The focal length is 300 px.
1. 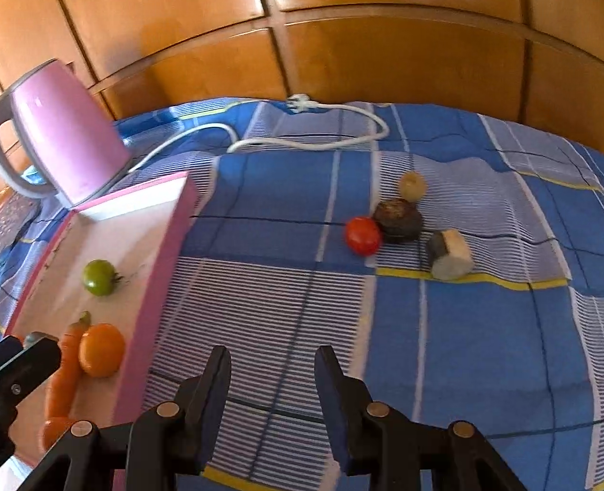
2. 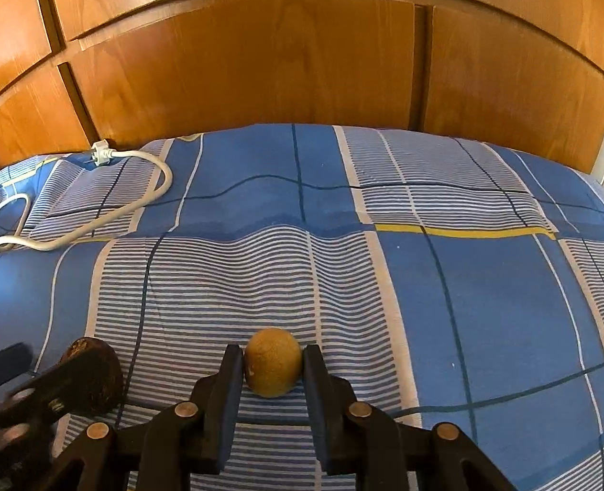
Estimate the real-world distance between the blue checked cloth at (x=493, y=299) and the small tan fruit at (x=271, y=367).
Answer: 0.13 metres
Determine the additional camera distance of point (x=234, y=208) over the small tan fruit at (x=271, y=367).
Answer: 0.09 metres
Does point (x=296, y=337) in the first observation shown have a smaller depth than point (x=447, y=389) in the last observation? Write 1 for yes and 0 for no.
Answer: 0
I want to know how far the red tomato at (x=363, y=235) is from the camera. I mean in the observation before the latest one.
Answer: 0.21 metres
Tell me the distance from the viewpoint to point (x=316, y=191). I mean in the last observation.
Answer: 0.20 metres
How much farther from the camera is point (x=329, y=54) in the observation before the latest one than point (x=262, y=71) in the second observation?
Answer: 0.11 metres
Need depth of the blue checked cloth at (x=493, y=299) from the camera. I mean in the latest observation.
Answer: 0.14 metres
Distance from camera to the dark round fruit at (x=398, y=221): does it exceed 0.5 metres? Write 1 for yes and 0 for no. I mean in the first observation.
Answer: 0
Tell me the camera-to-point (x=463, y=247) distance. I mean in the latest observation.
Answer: 0.16 metres
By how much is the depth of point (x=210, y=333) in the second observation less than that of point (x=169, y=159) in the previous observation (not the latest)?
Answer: 0.22 metres
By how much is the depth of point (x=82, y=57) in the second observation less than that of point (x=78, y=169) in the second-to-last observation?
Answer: 0.12 metres
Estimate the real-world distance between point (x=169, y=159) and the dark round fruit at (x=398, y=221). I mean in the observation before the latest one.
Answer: 0.30 metres
